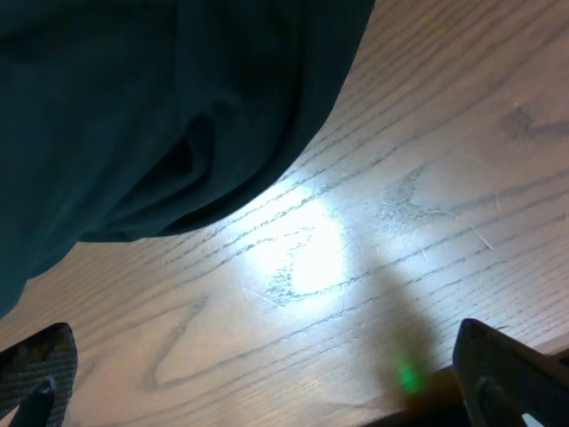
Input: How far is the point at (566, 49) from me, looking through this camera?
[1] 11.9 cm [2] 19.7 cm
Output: 2
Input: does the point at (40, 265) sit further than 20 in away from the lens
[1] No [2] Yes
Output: 1
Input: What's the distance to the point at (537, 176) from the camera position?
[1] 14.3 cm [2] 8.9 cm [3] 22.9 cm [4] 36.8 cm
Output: 3
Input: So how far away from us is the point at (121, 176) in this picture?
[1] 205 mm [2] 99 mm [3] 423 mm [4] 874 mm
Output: 1
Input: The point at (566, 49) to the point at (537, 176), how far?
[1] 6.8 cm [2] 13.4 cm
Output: 1
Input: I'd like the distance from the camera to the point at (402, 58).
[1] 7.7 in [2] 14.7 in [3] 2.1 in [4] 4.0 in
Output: 1
